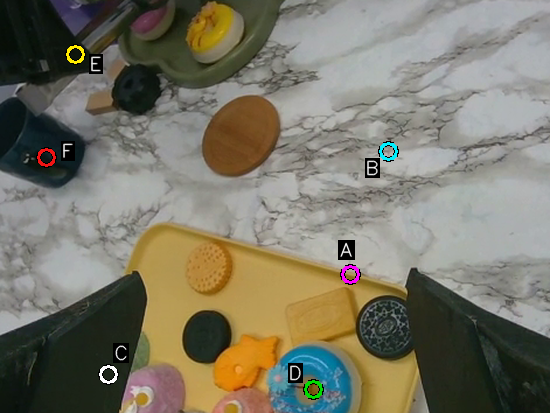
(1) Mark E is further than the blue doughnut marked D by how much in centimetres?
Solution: 11.8 centimeters
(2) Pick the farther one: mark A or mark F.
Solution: mark F
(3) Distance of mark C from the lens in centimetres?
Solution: 12.0 centimeters
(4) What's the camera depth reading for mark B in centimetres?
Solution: 38.9 centimeters
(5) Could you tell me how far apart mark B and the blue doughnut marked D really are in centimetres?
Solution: 20.1 centimeters
